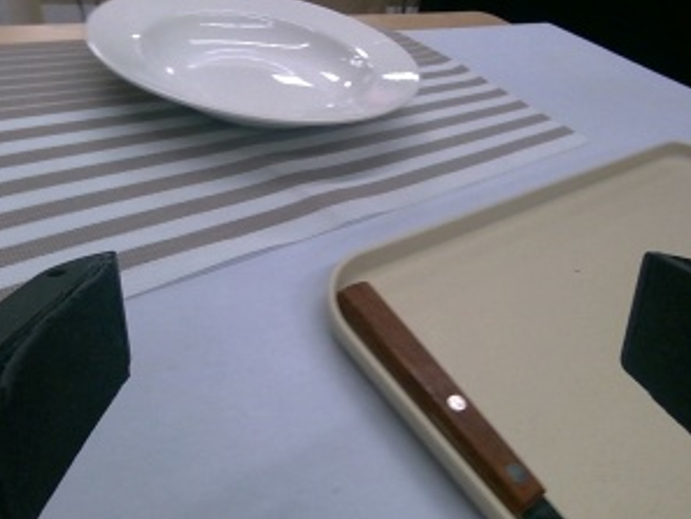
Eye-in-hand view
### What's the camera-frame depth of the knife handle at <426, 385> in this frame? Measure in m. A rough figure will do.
approximately 0.18 metres

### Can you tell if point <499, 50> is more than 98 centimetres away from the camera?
nope

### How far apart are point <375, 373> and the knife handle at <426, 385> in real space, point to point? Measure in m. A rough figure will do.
approximately 0.02 metres

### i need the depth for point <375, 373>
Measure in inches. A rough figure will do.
approximately 7 inches

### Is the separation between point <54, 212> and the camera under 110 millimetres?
nope

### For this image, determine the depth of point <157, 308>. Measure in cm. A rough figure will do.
approximately 19 centimetres

